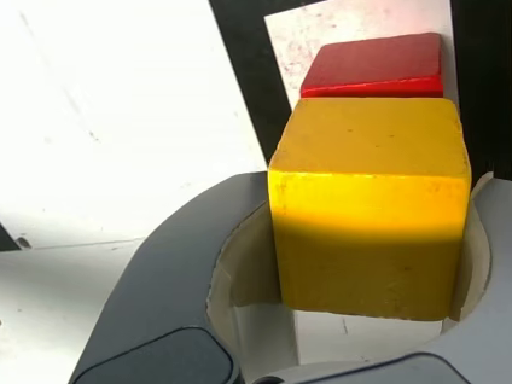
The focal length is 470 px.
1. Out of the yellow cube at <370, 174> and the narrow black strip at <3, 240>, which is closer in?
the yellow cube
2. Does a 1 inch opening suffice to grasp the yellow cube at <370, 174> across its width? Return a boolean.
false
